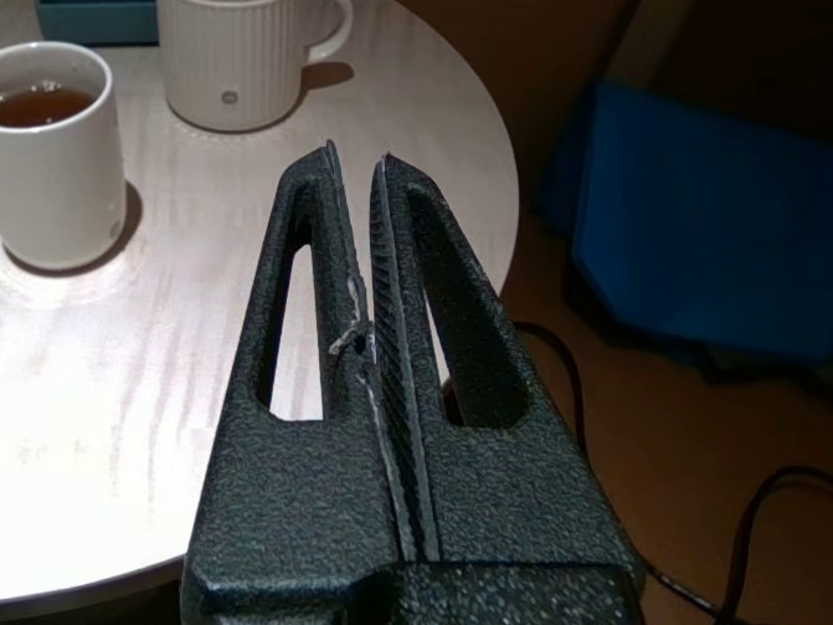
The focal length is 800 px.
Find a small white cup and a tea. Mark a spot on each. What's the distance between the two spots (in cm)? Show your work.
Small white cup: pixel (47, 165), depth ≈ 37.5 cm
Tea: pixel (31, 107), depth ≈ 39.0 cm
Gap in the image plane ≈ 3.2 cm
Depth gap = 39.0 - 37.5 = 1.5 cm
Straight-line distance = √(gap in the image plane² + depth gap²) = √(3.2² + 1.5²) = 3.5 cm
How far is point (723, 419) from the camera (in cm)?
73.7
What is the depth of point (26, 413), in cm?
37.3
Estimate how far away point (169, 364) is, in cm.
39.3
